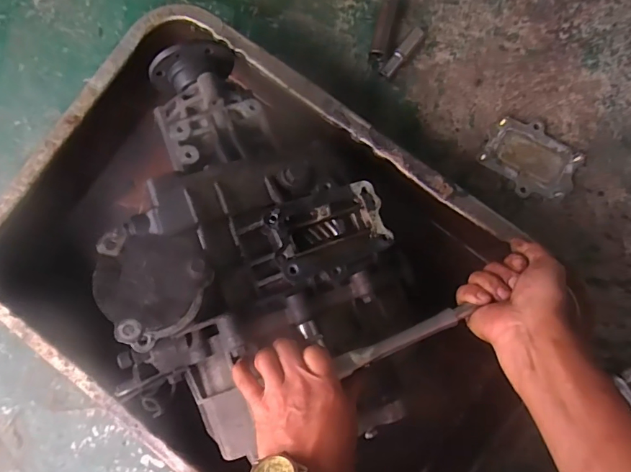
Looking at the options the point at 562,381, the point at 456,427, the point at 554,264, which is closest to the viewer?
the point at 562,381

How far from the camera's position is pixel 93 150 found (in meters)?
0.58

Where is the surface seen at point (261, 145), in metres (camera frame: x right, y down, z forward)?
(-0.060, -0.099, 0.486)

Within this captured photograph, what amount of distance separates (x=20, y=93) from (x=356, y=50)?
0.49 m

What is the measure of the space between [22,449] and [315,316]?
496 millimetres

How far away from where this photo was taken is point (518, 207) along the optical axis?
1.915 ft

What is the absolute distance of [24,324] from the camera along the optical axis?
520 mm

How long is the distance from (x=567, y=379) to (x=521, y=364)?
38 mm

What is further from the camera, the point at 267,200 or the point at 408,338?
the point at 267,200

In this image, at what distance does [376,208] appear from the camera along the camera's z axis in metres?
0.46

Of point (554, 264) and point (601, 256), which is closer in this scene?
point (554, 264)

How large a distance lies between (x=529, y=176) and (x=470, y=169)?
7.5cm

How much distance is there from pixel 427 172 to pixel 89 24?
53.2 cm

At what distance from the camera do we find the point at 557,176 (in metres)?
0.57

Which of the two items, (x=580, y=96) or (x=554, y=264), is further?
(x=580, y=96)

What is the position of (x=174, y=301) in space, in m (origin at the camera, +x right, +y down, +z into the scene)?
(-0.110, 0.052, 0.347)

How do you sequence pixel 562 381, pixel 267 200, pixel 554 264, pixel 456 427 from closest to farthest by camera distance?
1. pixel 562 381
2. pixel 554 264
3. pixel 267 200
4. pixel 456 427

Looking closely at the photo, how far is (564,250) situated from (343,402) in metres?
0.39

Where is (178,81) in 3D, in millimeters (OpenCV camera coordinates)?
(-157, -177, 508)

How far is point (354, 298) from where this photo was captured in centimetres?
43.8

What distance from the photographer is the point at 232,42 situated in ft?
1.73

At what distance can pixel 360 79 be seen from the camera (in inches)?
24.00

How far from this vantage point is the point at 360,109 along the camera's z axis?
24.02 inches
